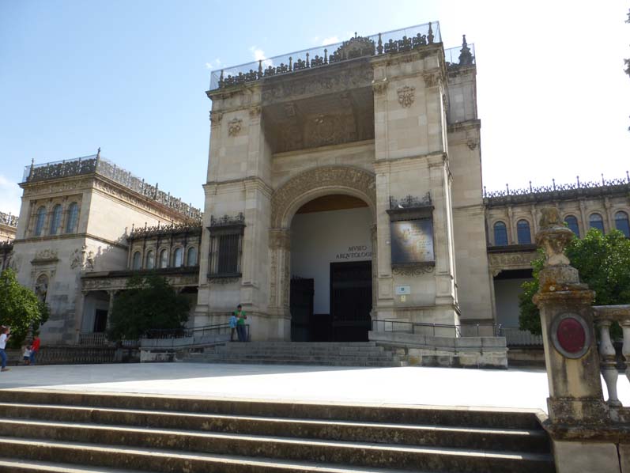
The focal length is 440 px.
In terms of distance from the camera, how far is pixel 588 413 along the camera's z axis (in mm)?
3861

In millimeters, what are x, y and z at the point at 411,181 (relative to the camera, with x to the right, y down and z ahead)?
(4167, -2376, 18855)

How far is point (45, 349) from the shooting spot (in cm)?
2345

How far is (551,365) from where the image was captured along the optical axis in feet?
13.5

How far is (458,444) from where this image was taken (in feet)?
14.4

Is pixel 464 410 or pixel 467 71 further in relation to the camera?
pixel 467 71

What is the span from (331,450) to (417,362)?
35.1ft

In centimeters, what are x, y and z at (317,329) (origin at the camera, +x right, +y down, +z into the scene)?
(13, 524, 2466)

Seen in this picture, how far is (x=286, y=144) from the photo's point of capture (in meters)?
23.7

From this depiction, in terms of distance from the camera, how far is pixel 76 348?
82.4 ft

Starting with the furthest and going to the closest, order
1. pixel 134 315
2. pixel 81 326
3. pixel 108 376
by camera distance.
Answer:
pixel 81 326 → pixel 134 315 → pixel 108 376

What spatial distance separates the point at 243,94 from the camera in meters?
22.9

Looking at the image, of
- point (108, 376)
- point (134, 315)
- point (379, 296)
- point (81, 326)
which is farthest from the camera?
point (81, 326)

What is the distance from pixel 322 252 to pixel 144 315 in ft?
34.0

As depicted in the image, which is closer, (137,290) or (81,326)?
(137,290)

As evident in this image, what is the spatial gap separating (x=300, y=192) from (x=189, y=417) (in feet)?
60.1

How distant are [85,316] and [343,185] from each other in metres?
19.9

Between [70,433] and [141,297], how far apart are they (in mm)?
17643

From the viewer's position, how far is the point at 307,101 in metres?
21.8

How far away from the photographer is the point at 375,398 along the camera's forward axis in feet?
19.3

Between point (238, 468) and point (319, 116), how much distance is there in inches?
816

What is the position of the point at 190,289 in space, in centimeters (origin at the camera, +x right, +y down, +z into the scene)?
(-812, 341, 2838)

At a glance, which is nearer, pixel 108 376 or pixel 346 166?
pixel 108 376
